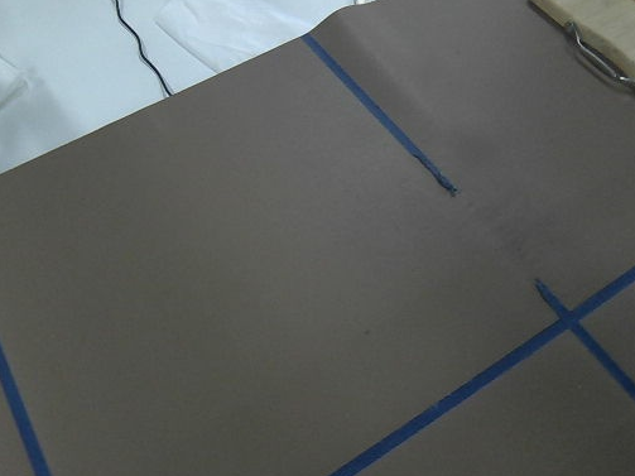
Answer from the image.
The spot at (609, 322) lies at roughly 475 millimeters from the camera.
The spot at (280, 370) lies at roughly 447 millimeters from the camera.
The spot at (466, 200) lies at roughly 532 millimeters from the camera.
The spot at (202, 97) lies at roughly 591 millimeters from the camera.
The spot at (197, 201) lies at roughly 527 millimeters from the camera.
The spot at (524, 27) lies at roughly 650 millimeters from the camera.
